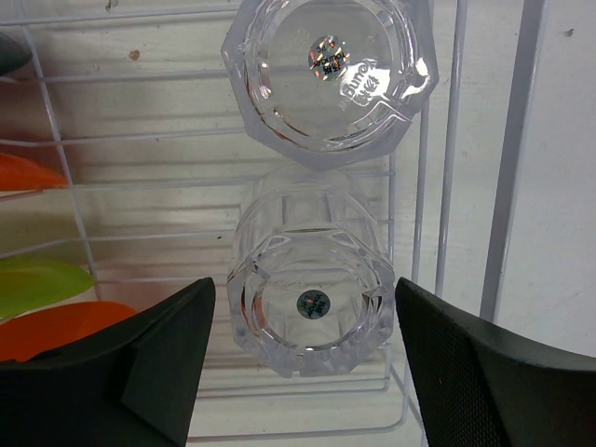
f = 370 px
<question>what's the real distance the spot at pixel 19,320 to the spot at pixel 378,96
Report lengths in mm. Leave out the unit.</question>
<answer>203</answer>
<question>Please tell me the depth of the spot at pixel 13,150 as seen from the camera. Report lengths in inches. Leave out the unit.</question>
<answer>8.9</answer>
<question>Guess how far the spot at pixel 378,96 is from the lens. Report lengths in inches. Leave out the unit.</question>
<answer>4.5</answer>
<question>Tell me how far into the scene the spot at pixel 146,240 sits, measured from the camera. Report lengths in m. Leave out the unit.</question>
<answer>0.250</answer>
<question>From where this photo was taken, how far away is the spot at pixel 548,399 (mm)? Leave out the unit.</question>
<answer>54</answer>
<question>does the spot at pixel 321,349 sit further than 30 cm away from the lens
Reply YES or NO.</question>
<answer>NO</answer>
